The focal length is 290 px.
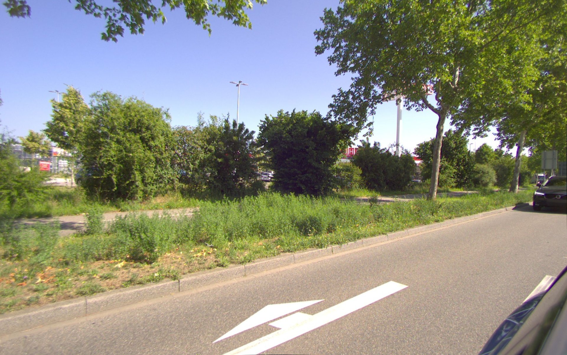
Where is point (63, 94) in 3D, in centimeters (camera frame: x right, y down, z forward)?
(-1237, -437, 1673)

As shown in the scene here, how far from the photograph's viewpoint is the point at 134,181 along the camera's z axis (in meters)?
10.5

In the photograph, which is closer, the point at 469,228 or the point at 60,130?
the point at 469,228

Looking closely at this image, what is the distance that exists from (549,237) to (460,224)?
2.18m

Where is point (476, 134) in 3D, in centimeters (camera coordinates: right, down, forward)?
(1837, -359, 2742)

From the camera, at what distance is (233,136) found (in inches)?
539

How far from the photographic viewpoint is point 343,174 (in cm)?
2120

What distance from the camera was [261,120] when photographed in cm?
1879

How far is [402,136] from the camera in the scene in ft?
204

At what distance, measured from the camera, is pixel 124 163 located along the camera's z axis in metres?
10.8

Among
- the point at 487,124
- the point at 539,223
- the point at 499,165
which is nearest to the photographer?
the point at 539,223

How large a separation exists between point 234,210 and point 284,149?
9569 mm

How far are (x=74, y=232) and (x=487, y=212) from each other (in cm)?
1365

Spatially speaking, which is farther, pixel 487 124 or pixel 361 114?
pixel 487 124

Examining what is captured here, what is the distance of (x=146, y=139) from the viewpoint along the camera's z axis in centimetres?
1119

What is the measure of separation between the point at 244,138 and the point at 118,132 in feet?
20.4

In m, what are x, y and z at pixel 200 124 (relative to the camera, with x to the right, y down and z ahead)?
(-3.86, -2.32, 14.28)

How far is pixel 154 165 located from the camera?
11.6 m

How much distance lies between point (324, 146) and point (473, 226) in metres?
10.9

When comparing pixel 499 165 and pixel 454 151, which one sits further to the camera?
pixel 499 165

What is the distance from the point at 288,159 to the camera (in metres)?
16.1

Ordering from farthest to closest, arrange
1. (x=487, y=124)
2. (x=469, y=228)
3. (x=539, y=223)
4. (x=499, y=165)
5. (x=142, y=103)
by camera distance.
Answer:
(x=499, y=165)
(x=487, y=124)
(x=142, y=103)
(x=539, y=223)
(x=469, y=228)

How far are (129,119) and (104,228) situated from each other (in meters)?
5.46
